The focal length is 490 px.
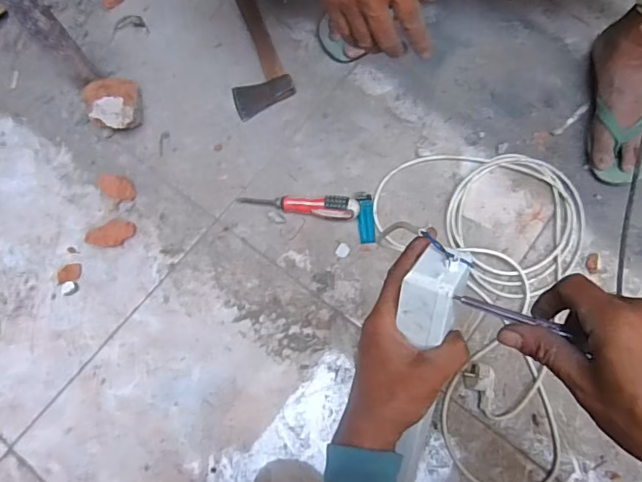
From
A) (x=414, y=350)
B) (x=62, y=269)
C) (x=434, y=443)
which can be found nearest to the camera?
(x=414, y=350)

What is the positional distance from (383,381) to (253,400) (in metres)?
0.361

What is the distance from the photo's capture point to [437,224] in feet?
2.394

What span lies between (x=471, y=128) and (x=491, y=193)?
0.116 metres

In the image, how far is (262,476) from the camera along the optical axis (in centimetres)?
64.1

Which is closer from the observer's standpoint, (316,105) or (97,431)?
(97,431)

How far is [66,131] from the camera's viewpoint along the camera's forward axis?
0.821 m

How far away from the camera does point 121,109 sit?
2.489 feet

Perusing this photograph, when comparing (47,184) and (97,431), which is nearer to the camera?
(97,431)

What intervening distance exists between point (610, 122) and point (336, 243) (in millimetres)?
453

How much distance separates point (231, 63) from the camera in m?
0.836

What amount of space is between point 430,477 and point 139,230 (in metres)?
0.534

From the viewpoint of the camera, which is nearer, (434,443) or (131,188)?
(434,443)

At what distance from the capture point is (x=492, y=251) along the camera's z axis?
700mm

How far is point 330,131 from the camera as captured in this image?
78.8 centimetres

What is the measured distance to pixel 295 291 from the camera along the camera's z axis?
71.3 centimetres

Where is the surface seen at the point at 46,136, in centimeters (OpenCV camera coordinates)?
(-43.2, -16.6, 81.8)

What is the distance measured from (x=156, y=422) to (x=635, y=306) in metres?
0.601

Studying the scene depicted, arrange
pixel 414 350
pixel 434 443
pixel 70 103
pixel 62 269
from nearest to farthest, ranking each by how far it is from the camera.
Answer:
pixel 414 350 → pixel 434 443 → pixel 62 269 → pixel 70 103

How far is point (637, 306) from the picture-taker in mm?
261

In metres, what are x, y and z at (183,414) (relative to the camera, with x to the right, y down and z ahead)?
(-0.182, 0.231, 0.672)

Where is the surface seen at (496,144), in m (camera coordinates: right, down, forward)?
(0.276, -0.151, 0.757)

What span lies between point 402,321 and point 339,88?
0.545 m
